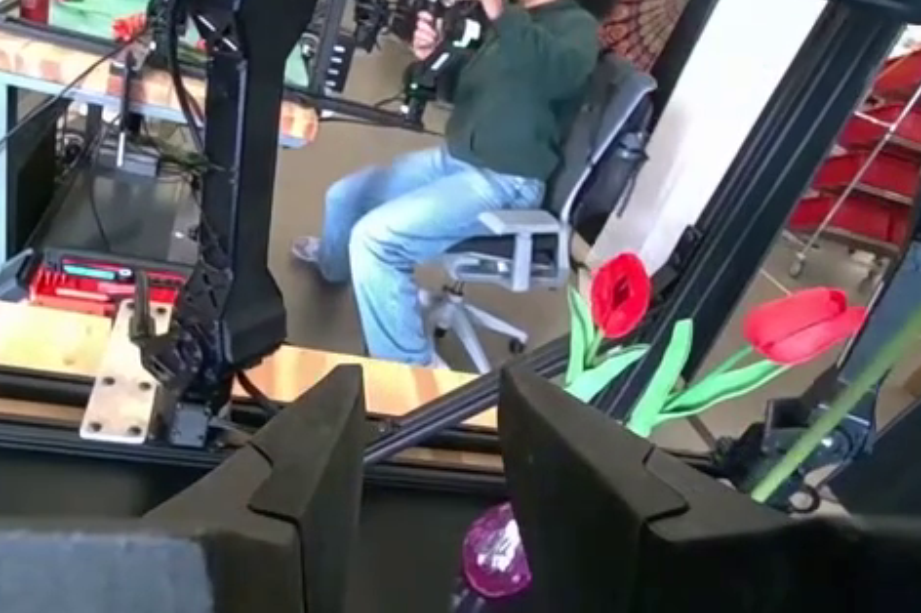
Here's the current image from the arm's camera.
* **depth at the purple vase:** 486 mm.
* **true width of the red tulip seen at <808, 321>:** 31 mm.
* **estimated depth of the red tulip seen at <808, 321>:** 303 mm.
